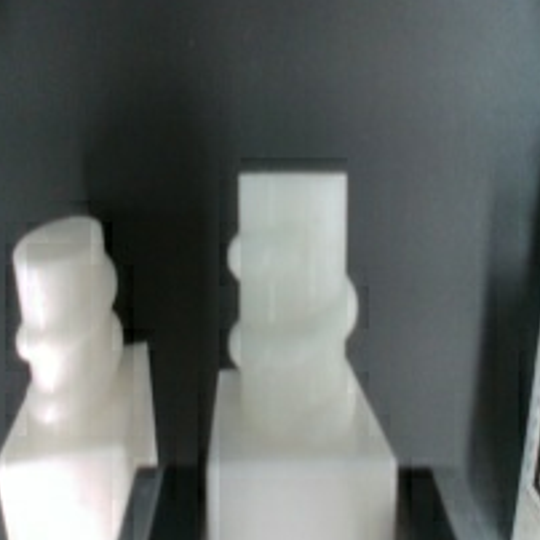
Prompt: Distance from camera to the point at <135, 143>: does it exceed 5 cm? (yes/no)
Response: yes

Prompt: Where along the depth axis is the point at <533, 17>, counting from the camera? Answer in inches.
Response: Close to 4.7 in.

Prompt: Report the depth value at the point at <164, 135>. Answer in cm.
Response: Around 11.7 cm.

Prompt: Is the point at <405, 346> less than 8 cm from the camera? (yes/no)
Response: no

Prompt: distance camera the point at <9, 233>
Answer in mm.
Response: Around 119 mm.

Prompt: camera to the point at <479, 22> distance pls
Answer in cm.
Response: It's roughly 11.8 cm from the lens.

